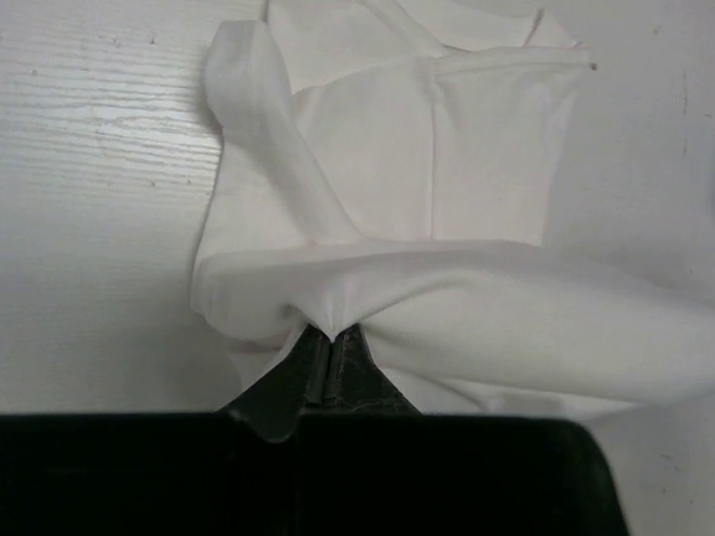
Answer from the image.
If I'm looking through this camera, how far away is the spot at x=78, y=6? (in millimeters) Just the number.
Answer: 238
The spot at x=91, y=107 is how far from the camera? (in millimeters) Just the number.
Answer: 245
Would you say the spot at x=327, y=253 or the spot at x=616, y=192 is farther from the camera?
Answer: spot at x=616, y=192
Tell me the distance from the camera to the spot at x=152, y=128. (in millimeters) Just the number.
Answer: 257
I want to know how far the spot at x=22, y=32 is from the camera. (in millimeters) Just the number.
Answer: 230
